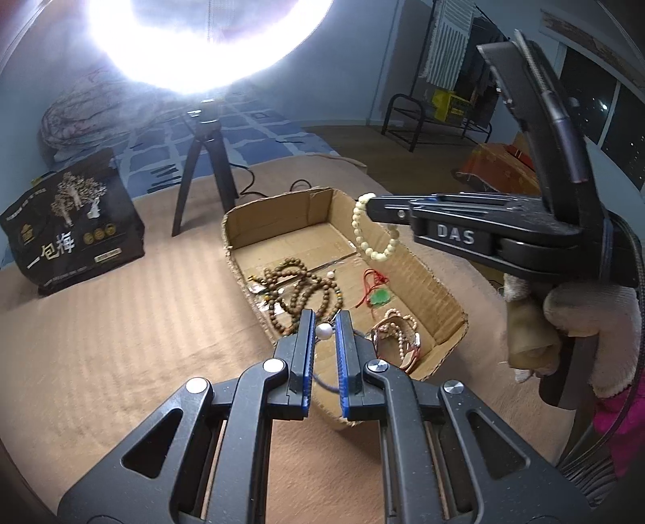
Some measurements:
The cardboard box at (439,290) appears at a camera distance of 250 mm.
Out of the surface at (267,177) and the black tripod at (219,163), the one further from the camera is the surface at (267,177).
In this image, the depth of the surface at (428,153) is roughly 1716 mm.
The estimated depth of the green pendant at (378,297) from the camera is 292 mm.
The range from the camera to the tan blanket at (120,343) is 200 mm.
